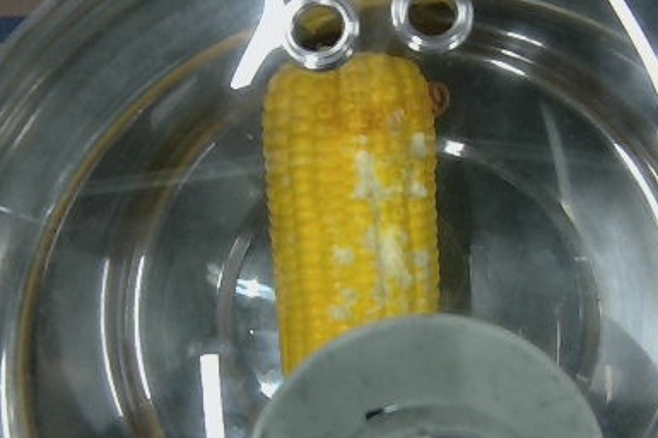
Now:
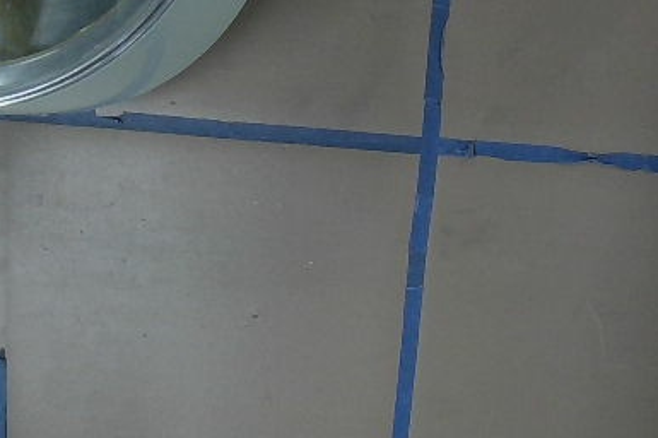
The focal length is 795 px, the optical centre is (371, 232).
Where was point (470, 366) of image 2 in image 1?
out of view
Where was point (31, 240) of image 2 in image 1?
out of view
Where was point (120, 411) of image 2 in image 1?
out of view
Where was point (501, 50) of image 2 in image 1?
out of view
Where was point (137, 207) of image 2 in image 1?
out of view
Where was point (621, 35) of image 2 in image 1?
out of view
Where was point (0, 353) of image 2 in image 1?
out of view
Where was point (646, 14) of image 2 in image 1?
out of view
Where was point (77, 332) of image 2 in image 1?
out of view
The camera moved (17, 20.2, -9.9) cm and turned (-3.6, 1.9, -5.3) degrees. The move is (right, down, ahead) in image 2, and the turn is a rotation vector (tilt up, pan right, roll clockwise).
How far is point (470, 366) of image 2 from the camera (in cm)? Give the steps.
Match in image 1: out of view, so can't triangulate
Depth by eye ≈ 48.9 cm
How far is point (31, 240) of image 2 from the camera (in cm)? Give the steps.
Match in image 1: out of view, so can't triangulate
Depth by eye ≈ 47.9 cm
